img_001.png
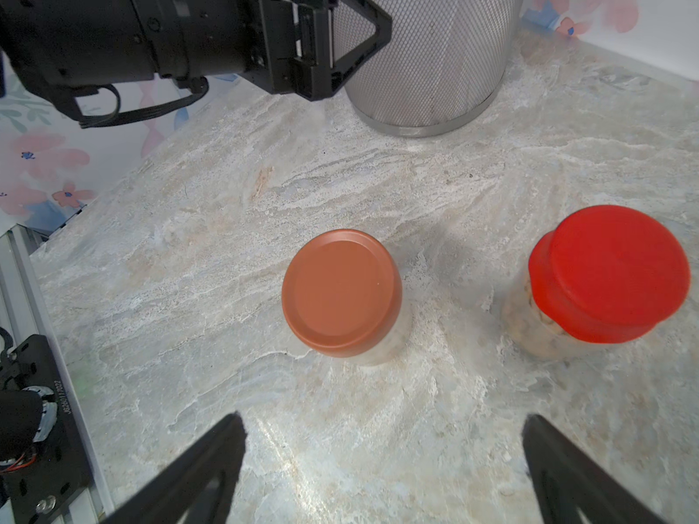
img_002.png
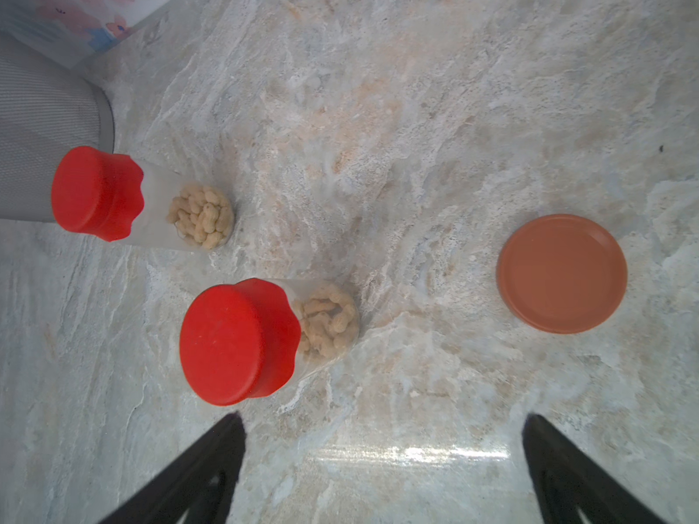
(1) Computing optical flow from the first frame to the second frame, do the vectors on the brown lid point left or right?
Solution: right
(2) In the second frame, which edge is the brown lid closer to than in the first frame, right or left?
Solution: right
